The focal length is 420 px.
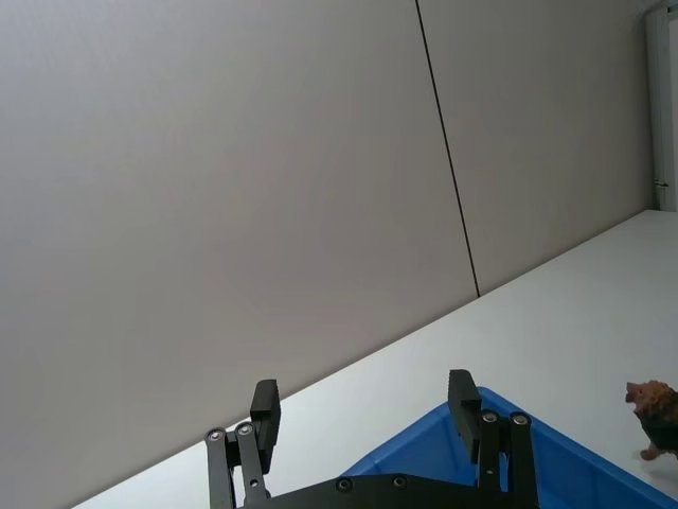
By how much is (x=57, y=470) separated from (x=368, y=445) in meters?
0.369

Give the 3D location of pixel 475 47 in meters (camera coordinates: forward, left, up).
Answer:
(0.595, -0.193, 0.288)

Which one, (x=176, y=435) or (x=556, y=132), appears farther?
(x=556, y=132)

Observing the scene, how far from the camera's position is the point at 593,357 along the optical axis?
0.479 meters

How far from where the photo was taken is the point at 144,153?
1.535ft

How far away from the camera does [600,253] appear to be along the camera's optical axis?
0.696m

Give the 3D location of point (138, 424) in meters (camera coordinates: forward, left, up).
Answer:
(0.515, 0.252, -0.220)

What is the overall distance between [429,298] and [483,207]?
0.550 ft

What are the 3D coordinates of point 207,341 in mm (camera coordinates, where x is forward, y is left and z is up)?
(532, 171, -120)

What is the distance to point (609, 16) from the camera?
2.182 feet

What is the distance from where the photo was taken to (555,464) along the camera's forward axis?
0.324 m

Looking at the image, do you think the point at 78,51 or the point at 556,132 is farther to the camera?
the point at 556,132

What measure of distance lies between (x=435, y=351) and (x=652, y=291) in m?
0.305

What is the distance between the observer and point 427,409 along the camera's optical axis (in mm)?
478

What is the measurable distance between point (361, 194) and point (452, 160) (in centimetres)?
15.6

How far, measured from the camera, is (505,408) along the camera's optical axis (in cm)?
35.5

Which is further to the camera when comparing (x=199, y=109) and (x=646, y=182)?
(x=646, y=182)

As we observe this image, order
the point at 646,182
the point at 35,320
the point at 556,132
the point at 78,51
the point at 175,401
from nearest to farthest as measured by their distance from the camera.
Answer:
the point at 78,51, the point at 35,320, the point at 175,401, the point at 556,132, the point at 646,182

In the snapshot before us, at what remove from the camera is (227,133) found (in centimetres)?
49.7

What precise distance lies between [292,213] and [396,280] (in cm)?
19.1

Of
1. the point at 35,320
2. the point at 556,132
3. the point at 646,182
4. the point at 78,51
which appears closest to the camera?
the point at 78,51

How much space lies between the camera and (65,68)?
42.6 cm

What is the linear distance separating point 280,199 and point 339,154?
3.94 inches
